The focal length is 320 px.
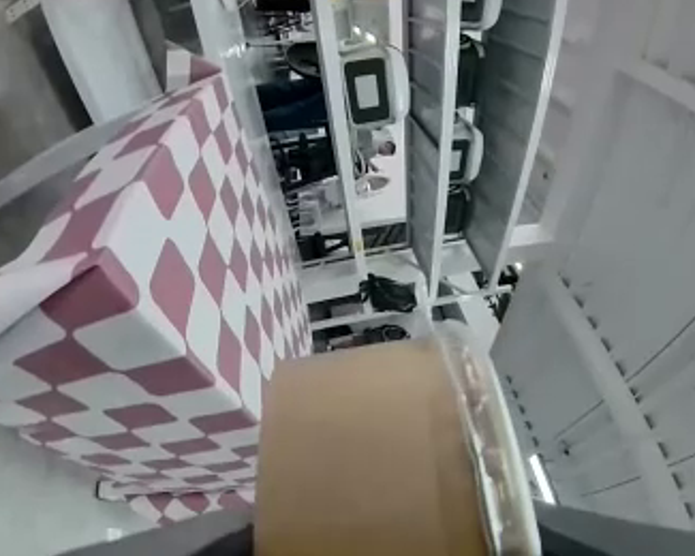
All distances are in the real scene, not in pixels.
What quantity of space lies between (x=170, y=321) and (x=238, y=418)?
7.91 inches

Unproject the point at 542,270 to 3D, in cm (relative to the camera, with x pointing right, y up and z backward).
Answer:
(200.4, 13.5, -301.2)

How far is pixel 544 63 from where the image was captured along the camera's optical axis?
3.818 ft

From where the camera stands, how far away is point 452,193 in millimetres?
1781

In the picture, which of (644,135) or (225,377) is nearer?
(225,377)

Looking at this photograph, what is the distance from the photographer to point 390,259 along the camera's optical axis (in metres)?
2.598

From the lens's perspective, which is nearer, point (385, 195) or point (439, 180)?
point (439, 180)

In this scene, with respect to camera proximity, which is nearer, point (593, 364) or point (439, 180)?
point (439, 180)

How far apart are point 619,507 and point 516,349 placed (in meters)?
2.431

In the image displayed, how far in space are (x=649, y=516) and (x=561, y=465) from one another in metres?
1.474

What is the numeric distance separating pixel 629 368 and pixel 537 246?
1.366 metres

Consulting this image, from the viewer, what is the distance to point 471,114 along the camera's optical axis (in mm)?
2002

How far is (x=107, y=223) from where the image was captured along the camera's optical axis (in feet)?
0.852

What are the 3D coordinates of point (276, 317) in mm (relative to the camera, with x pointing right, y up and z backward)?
(-166, -90, -754)

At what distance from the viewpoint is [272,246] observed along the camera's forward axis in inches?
34.60

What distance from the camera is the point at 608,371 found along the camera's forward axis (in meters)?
2.210

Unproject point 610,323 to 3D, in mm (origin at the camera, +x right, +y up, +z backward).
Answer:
(2304, -327, -2275)

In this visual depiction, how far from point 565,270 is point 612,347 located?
3.083 ft

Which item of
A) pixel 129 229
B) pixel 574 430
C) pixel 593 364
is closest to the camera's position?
pixel 129 229

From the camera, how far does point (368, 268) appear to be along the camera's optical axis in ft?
8.524

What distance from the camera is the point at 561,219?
8.148 ft

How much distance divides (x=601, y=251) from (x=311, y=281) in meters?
2.512

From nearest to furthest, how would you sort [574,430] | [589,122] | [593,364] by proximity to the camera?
[589,122], [593,364], [574,430]
